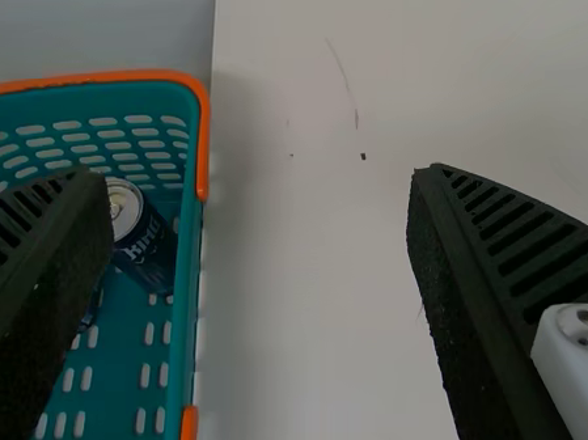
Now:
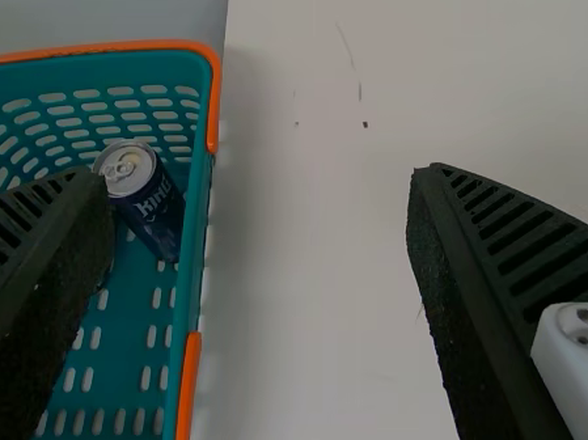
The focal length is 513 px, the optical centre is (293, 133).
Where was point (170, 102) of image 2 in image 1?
[156, 132]
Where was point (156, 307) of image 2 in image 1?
[149, 343]
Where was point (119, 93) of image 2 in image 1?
[102, 124]
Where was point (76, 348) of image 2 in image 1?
[66, 390]
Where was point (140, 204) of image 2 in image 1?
[128, 249]
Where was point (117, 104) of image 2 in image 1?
[100, 134]
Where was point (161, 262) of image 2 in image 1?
[153, 295]
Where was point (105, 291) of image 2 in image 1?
[95, 327]
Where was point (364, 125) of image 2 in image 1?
[362, 156]
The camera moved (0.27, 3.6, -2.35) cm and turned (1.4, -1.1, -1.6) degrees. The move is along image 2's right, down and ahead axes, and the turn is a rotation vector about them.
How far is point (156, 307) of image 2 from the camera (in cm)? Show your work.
Same point in image 1: (149, 343)
Lens distortion: small
Without the rotation = (149, 343) rotated by (-1.4, 1.1, 1.6) degrees = (152, 353)
Parallax in y = 353 - 307 = 46 px
Pixels from centre = 353 - 133 = 220 px
Depth = (focal length × move down - pixels from centre × move ahead) / parallax = (513 × 3.6 - 220 × (-2.35)) / 46 = (1846.8 - (-517)) / 46 = 2363.8 / 46 = 51.4 cm
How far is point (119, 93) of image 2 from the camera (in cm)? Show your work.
Same point in image 1: (102, 124)
Lens distortion: small
Without the rotation = (102, 124) rotated by (-1.4, 1.1, 1.6) degrees = (113, 131)
Parallax in y = 131 - 93 = 38 px
Pixels from centre = 131 - 133 = -2 px
Depth = (focal length × move down - pixels from centre × move ahead) / parallax = (513 × 3.6 - (-2) × (-2.35)) / 38 = (1846.8 - 4.7) / 38 = 1842.1 / 38 = 48.5 cm
